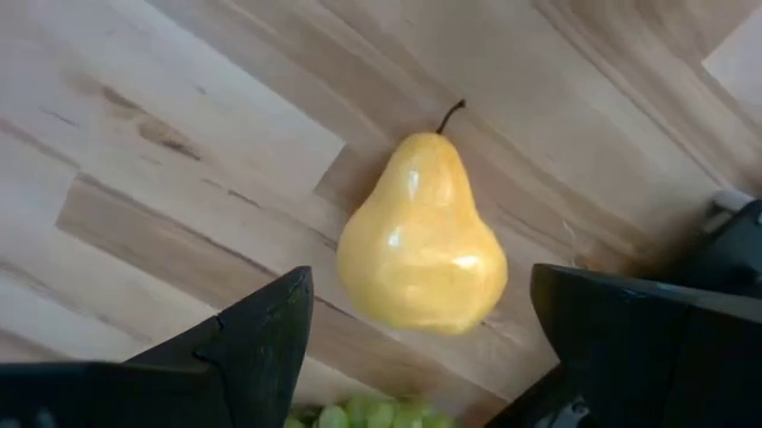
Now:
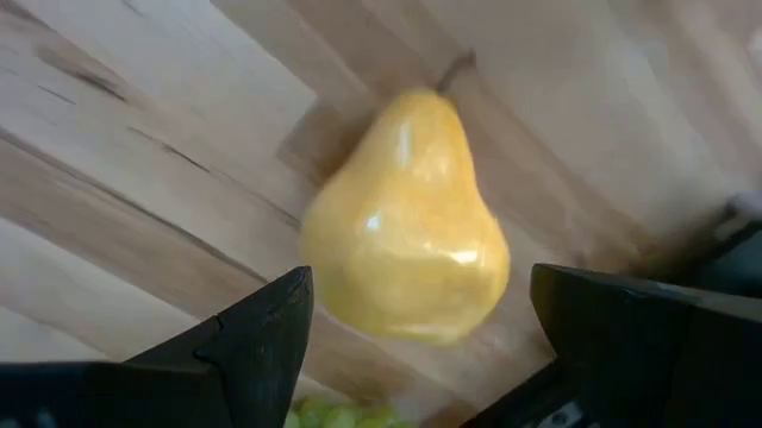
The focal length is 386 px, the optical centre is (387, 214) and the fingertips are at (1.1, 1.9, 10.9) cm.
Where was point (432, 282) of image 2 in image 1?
[440, 285]
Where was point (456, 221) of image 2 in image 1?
[458, 234]
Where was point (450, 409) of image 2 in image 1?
[480, 403]
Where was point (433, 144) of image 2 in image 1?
[436, 173]
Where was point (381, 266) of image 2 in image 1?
[400, 275]
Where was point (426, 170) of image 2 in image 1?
[432, 195]
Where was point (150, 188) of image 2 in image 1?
[218, 224]
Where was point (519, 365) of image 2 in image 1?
[539, 360]
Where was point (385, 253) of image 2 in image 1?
[402, 264]
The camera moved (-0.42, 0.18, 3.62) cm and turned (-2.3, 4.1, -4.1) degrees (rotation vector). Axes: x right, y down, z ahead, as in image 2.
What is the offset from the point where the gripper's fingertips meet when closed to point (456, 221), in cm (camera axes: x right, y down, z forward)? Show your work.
In image 1: (458, 234)
Lens distortion: small
Without the rotation = (458, 234) rotated by (2.3, -4.1, 4.1) degrees = (429, 222)
Parallax in x = 429 - 456 = -27 px
Pixels from centre = 429 - 387 = 42 px
Depth = (focal length * move right - pixels from centre * move ahead) / parallax = (386 * (-0.42) - 42 * 3.62) / (-27) = (-162.12 - 152.04) / (-27) = -314.16 / (-27) = 11.6 cm
Right of the camera = (x - centre x) * depth / focal length = (456 - 387) * 11.6 / 386 = 2.1 cm
Down from the camera = (y - centre y) * depth / focal length = (221 - 214) * 11.6 / 386 = 0.2 cm
From the fingertips = (right, down, depth) - fingertips = (2.1, 0.2, 11.6) - (1.1, 1.9, 10.9) = (1.0, -1.7, 0.7) cm
Would closing now pinch that exact spot? maybe
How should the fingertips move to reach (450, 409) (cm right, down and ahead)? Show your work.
In image 1: (480, 403)
Lens distortion: small
Without the rotation = (480, 403) rotated by (2.3, -4.1, 4.1) degrees = (437, 387)
Parallax in y = 387 - 409 = -22 px
Pixels from centre = 387 - 214 = 173 px
Depth = (focal length * move down - pixels from centre * move ahead) / parallax = (386 * 0.18 - 173 * 3.62) / (-22) = (69.48 - 626.26) / (-22) = -556.78 / (-22) = 25.3 cm
Right of the camera = (x - centre x) * depth / focal length = (450 - 387) * 25.3 / 386 = 4.1 cm
Down from the camera = (y - centre y) * depth / focal length = (409 - 214) * 25.3 / 386 = 12.8 cm
From the fingertips = (right, down, depth) - fingertips = (4.1, 12.8, 25.3) - (1.1, 1.9, 10.9) = (3.0, 10.9, 14.4) cm
Would closing now pinch that exact spot? no
